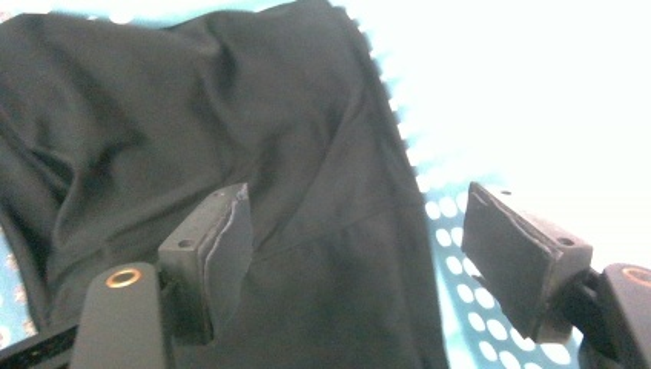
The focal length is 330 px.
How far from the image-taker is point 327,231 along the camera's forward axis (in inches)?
6.62

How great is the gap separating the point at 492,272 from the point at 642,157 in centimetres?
22.6

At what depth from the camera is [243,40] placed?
0.17m

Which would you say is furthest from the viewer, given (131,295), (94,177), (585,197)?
(585,197)

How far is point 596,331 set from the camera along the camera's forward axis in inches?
2.51

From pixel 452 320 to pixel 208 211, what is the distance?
144 mm

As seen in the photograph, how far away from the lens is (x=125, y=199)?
0.506 feet

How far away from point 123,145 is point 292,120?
0.08 m

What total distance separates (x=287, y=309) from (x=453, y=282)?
85mm

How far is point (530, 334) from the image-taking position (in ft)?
0.24

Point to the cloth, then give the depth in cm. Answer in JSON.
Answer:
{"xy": [231, 116], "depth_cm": 16.9}

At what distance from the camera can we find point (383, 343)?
162mm

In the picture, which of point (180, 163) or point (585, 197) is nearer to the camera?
point (180, 163)

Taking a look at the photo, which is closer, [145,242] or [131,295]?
[131,295]

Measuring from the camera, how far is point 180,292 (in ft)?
0.23

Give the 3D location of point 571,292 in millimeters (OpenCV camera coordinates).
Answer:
(52, 23, 70)

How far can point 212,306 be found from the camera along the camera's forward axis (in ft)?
0.23

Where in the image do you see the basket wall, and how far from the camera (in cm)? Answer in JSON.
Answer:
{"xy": [452, 254], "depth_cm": 16.9}

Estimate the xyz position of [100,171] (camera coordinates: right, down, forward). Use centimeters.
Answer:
(-10.4, -0.6, 15.3)
